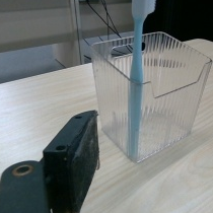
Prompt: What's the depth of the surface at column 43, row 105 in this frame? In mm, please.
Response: 357 mm

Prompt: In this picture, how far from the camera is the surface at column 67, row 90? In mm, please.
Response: 389 mm

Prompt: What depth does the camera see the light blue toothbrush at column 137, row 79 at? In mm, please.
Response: 186 mm

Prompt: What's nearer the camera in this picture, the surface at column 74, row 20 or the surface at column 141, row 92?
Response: the surface at column 141, row 92

